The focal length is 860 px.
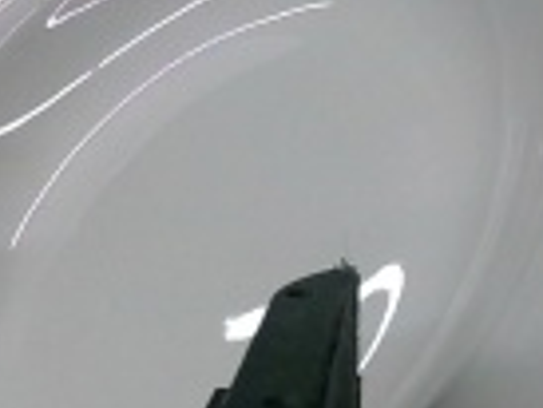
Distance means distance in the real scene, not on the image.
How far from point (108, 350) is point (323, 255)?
51 mm

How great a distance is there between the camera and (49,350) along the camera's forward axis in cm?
18.2

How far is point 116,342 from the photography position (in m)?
0.173

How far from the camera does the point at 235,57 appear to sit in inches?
7.53

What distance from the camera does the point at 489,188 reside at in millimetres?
123

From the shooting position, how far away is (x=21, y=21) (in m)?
0.214

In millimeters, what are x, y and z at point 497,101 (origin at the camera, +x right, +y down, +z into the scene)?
(34, -16, 129)

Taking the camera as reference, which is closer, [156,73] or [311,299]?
[311,299]

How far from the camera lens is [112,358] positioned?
0.565 ft

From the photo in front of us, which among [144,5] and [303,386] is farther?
[144,5]

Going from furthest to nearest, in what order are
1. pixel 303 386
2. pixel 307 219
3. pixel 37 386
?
pixel 37 386 > pixel 307 219 > pixel 303 386

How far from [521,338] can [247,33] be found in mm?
124

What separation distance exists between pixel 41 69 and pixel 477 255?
129 millimetres

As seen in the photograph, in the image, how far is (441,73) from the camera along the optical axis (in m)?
0.148

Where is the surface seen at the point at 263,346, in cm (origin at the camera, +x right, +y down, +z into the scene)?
(0.0, 1.3, 8.0)

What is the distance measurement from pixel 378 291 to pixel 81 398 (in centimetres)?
7.0

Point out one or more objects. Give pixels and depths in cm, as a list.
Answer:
- plate (243, 164): 17.6 cm

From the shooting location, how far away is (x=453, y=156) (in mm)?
137
